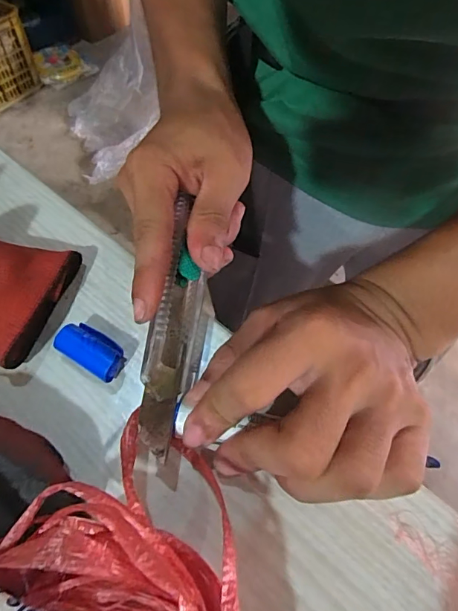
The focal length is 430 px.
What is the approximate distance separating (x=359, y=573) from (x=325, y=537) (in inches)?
0.69

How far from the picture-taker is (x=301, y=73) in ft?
0.94

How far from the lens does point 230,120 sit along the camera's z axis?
25.0 centimetres

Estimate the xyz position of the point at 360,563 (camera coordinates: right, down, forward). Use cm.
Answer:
(5.5, 10.6, 18.8)

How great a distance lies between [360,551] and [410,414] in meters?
0.06

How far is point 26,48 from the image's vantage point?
1.80 meters

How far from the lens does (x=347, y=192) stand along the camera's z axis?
35.7cm

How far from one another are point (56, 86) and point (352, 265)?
6.826 feet

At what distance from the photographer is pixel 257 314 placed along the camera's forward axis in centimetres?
23.0

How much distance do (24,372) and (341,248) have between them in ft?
0.97

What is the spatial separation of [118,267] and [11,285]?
6.3 centimetres

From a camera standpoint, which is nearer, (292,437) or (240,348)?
(292,437)

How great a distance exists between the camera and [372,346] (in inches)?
7.98

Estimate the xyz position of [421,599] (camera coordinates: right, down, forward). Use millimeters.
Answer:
(77, 117, 182)

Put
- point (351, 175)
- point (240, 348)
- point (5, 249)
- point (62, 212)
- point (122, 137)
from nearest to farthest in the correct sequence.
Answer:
point (240, 348), point (5, 249), point (62, 212), point (351, 175), point (122, 137)

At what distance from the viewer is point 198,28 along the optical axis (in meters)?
0.26

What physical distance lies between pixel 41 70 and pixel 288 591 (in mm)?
2444

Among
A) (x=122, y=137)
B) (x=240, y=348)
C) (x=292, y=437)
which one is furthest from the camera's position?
(x=122, y=137)

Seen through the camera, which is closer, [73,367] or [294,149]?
[73,367]

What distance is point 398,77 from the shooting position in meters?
0.26

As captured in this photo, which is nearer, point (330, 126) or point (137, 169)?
point (137, 169)

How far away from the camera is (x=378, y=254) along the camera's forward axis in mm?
425

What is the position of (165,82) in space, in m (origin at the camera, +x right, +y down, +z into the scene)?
(-0.042, -0.148, 0.271)
